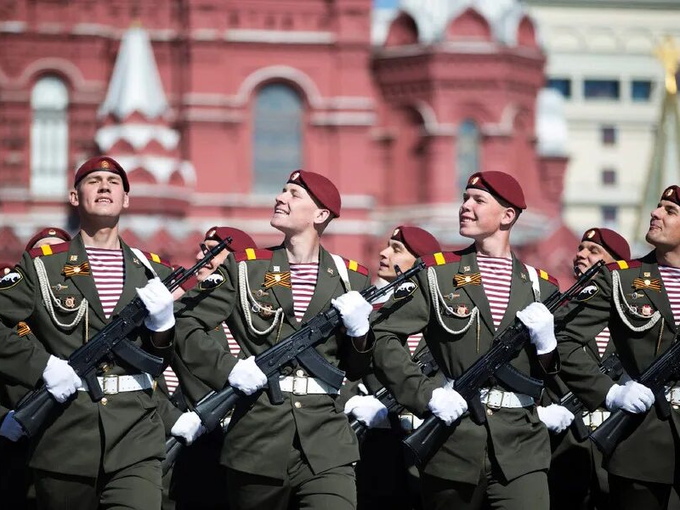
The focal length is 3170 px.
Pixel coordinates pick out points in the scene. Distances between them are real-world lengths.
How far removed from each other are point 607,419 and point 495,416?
38.5 inches

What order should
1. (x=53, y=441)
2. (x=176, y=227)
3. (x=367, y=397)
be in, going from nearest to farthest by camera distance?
(x=53, y=441) < (x=367, y=397) < (x=176, y=227)

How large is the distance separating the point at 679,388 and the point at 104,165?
323 cm

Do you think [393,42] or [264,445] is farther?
[393,42]

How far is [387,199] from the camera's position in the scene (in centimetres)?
6968

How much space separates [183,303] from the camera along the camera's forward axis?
16.3m

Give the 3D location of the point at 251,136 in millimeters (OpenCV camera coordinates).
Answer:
(-1855, -2477, 66195)

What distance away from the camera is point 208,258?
16550mm

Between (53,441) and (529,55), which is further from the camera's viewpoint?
(529,55)

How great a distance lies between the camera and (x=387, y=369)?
16077mm

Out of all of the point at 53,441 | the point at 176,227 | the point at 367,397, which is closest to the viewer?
the point at 53,441

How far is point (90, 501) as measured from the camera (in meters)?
15.3

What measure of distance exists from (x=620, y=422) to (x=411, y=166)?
52.1 m

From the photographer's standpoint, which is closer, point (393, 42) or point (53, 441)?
point (53, 441)

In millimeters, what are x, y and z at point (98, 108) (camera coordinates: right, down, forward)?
(-4998, -3031, 65520)

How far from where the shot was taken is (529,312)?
16.0 metres

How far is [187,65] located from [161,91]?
2675 millimetres

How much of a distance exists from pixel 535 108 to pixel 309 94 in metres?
6.52

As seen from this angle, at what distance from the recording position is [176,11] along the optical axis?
66639 mm

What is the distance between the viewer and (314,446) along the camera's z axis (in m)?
15.7

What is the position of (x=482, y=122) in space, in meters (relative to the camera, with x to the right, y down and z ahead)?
(3.02, -2.81, 67.24)

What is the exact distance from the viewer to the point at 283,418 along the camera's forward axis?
15.8m

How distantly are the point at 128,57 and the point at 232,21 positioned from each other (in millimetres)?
3185
